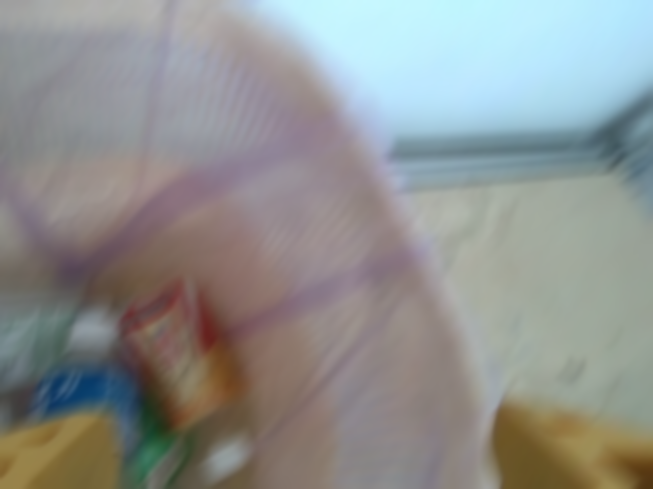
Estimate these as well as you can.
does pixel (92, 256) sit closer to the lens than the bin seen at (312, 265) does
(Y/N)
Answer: N
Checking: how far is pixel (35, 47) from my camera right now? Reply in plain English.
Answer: The depth is 18.5 centimetres.
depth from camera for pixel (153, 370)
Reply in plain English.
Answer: The depth is 31.7 centimetres.
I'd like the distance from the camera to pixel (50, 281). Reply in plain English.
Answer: Approximately 33.8 centimetres.
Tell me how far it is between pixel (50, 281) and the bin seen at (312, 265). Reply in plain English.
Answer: Roughly 22.5 centimetres in a straight line.
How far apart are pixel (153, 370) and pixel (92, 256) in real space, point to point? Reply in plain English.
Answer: Approximately 9.3 centimetres.
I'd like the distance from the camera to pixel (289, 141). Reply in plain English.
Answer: 21.2 centimetres, roughly.
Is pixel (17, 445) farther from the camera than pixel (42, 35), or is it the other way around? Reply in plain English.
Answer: It's pixel (42, 35).
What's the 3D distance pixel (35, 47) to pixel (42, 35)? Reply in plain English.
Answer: Around 0.7 centimetres.
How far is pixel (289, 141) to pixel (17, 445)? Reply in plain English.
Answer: About 16.2 centimetres.
